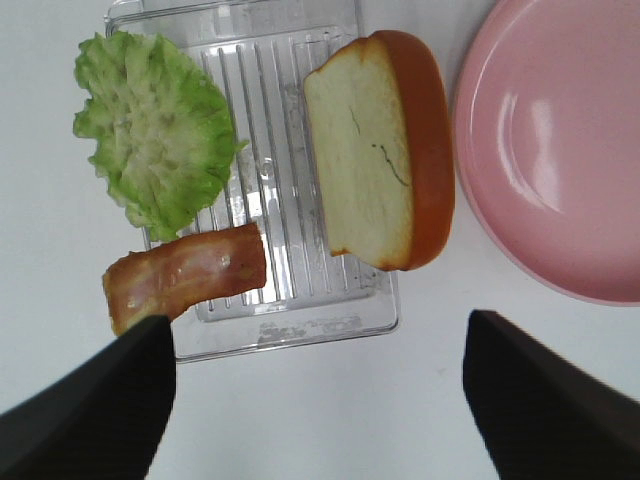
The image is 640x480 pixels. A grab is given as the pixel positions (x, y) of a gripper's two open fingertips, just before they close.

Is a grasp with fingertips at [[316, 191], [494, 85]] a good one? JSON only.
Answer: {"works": true}

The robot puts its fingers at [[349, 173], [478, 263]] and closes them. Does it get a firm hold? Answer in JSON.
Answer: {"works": false, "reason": "slips"}

